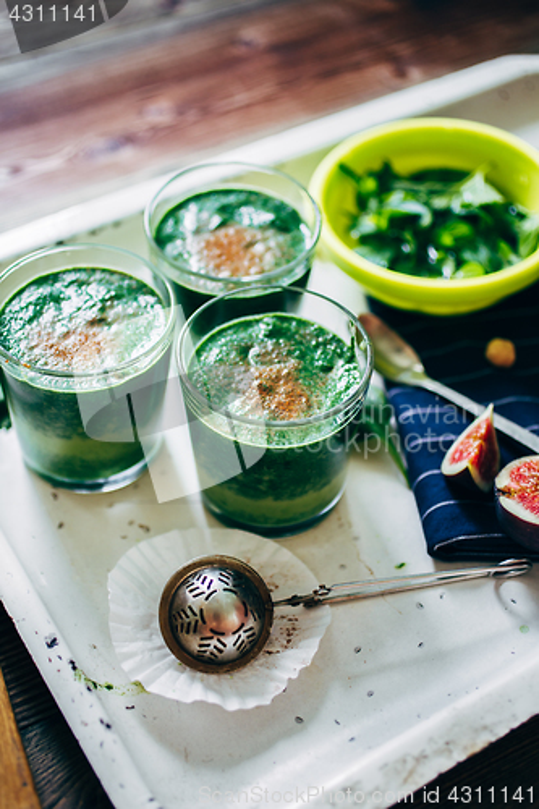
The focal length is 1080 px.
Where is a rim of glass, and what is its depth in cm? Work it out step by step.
Pixel: (272, 421)
Opposite edges: (177, 356), (373, 366)
Size in the image = √((373 - 177)² + (366 - 356)²) = 196 px
True size ≈ 7.8 cm
Distance from the camera = focal length · true size / size in the image = 1080 · 7.8 / 196 = 43.0 cm
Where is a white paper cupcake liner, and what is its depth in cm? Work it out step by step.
Pixel: (151, 644)
Opposite edges: (109, 601), (321, 638)
Size in the image = √((321 - 109)² + (638 - 601)²) = 215 px
True size ≈ 8.6 cm
Distance from the camera = focal length · true size / size in the image = 1080 · 8.6 / 215 = 43.2 cm
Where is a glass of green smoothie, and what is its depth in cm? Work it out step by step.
Pixel: (272, 403)
Opposite edges: (266, 533), (279, 287)
Size in the image = √((279 - 266)² + (533 - 287)²) = 246 px
True size ≈ 10.2 cm
Distance from the camera = focal length · true size / size in the image = 1080 · 10.2 / 246 = 44.8 cm
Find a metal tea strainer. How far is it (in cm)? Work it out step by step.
Pixel: (246, 607)
Opposite edges: (159, 623), (531, 565)
Size in the image = √((531 - 159)² + (623 - 565)²) = 376 px
True size ≈ 14.7 cm
Distance from the camera = focal length · true size / size in the image = 1080 · 14.7 / 376 = 42.2 cm
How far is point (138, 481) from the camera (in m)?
0.487
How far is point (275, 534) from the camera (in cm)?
46.6
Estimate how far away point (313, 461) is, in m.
0.436
